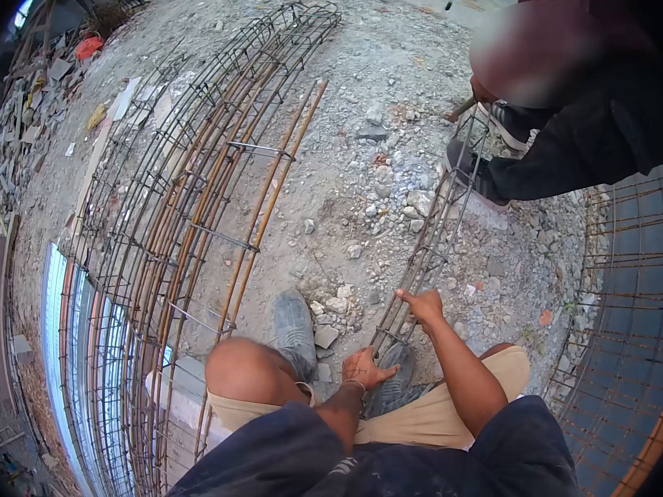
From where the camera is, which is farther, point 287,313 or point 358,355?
point 287,313

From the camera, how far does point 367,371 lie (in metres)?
0.49

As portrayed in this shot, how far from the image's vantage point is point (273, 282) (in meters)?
0.70

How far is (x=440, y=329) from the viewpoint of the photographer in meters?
0.41

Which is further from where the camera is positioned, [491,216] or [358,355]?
[491,216]

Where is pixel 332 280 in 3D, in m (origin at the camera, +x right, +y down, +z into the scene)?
(0.002, 0.085, 0.685)

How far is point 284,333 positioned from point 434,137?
72.9 centimetres

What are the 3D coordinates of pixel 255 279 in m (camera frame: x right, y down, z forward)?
(-0.219, 0.089, 0.706)

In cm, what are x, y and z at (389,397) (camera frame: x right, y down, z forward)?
(14.6, 36.6, 54.0)

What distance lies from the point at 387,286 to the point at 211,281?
51.6 centimetres

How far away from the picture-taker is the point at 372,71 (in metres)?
0.76

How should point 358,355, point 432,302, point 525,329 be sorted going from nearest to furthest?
point 432,302 < point 358,355 < point 525,329

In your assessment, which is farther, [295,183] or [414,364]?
[295,183]

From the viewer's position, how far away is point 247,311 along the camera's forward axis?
69.1 cm

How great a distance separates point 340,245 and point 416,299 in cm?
27.9

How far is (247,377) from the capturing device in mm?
229

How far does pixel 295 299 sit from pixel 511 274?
0.64m

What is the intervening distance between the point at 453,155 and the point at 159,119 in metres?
1.08

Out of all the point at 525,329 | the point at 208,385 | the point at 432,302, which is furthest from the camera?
the point at 525,329

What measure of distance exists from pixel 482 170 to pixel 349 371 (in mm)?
609

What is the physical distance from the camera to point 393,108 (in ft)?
2.41

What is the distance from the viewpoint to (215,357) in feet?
0.82

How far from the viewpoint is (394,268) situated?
67.7 centimetres
